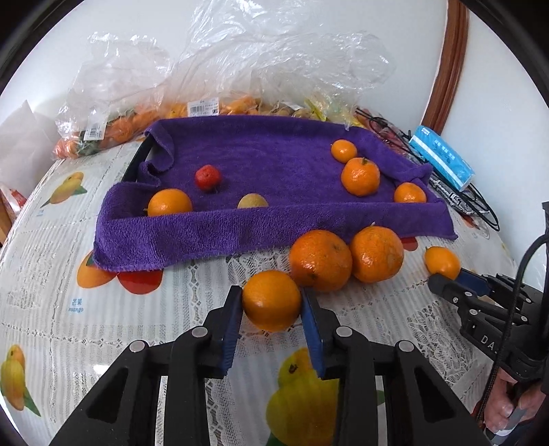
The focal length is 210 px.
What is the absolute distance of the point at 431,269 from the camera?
159 millimetres

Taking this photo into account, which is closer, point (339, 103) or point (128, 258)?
point (128, 258)

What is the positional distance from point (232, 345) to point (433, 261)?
7.41 inches

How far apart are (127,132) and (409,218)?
15.78 inches

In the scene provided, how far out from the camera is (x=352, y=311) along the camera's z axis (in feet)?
0.432

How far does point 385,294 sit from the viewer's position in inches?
5.68

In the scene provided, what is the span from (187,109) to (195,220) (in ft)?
0.923

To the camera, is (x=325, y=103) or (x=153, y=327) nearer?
(x=153, y=327)

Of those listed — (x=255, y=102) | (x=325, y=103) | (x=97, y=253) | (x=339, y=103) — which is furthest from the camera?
(x=255, y=102)

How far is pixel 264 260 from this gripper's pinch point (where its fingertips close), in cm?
2.9

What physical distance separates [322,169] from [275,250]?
0.138m

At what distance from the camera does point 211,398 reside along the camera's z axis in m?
0.086

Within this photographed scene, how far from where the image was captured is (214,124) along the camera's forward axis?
0.252 metres

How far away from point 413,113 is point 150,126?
0.696 m

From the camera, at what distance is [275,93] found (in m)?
0.306

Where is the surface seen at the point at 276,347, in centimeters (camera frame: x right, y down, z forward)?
(0.3, 6.3, 11.1)

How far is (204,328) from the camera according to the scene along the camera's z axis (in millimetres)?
75

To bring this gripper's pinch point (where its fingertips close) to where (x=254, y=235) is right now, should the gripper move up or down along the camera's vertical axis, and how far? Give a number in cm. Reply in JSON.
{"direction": "up", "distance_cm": 3.7}

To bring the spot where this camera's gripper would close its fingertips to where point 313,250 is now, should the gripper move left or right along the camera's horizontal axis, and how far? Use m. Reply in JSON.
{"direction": "right", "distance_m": 0.025}

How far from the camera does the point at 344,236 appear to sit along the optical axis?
155 millimetres

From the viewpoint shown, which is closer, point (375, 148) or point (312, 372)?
point (312, 372)

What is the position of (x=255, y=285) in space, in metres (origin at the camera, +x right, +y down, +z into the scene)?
(-0.007, 0.023, 0.101)

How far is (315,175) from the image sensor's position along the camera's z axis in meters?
0.230

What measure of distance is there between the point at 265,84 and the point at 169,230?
30.4 cm

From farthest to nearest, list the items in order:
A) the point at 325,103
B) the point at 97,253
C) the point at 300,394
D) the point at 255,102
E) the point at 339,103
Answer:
the point at 255,102 → the point at 325,103 → the point at 339,103 → the point at 97,253 → the point at 300,394

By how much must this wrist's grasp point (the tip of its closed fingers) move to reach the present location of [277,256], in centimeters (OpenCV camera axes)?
(0.5, -2.1, 2.4)

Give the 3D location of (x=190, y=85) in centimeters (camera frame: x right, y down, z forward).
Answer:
(-12.2, -23.2, 24.3)
